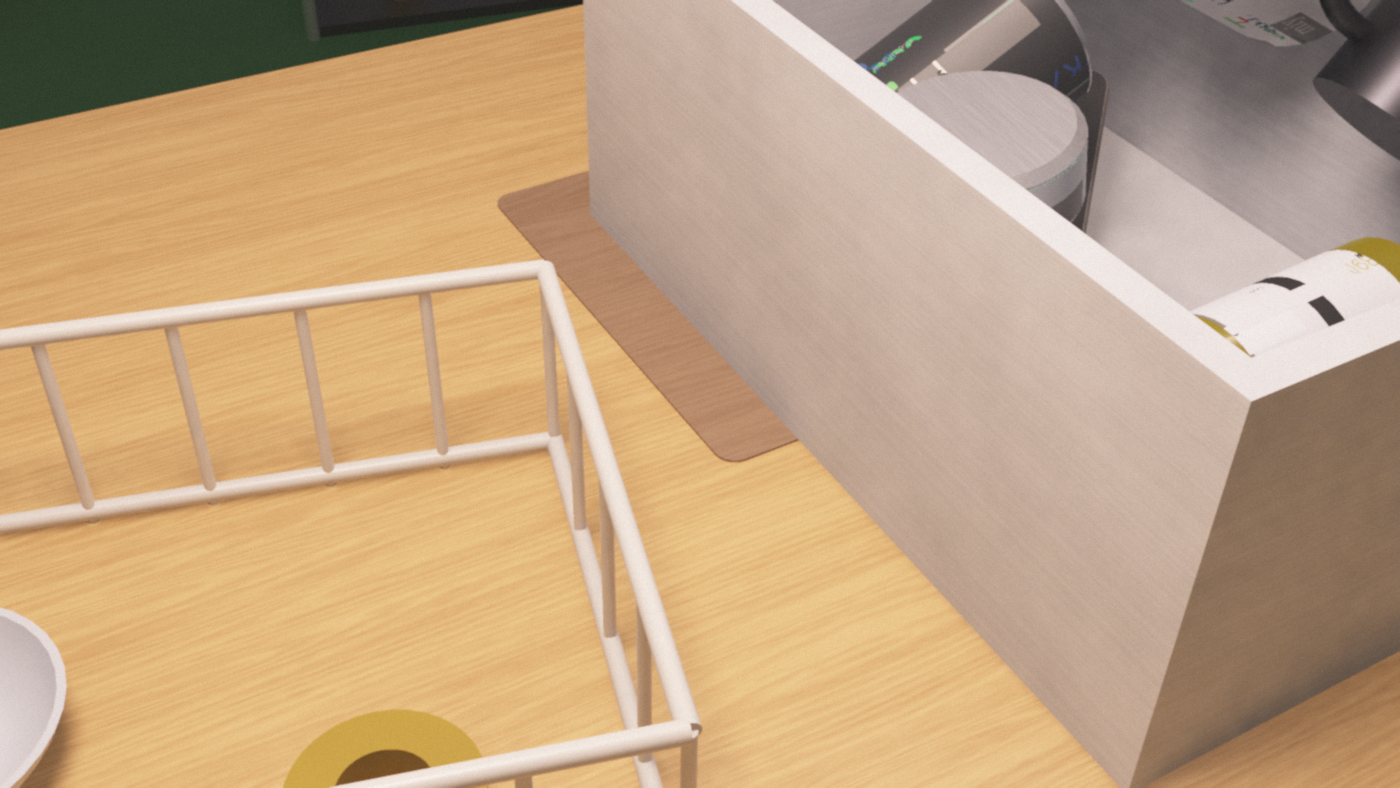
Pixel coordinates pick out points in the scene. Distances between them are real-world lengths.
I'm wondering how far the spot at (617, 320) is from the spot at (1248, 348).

That's roughly 29.7 centimetres.

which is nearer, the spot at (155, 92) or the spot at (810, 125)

The closer one is the spot at (810, 125).

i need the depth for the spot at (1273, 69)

73.7 centimetres.

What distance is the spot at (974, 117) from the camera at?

Roughly 59.2 centimetres.

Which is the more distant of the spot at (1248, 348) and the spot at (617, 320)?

My answer is the spot at (617, 320).

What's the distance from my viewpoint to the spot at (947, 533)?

Depth: 56.7 centimetres.

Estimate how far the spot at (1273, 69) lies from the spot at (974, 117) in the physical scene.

About 22.7 centimetres.

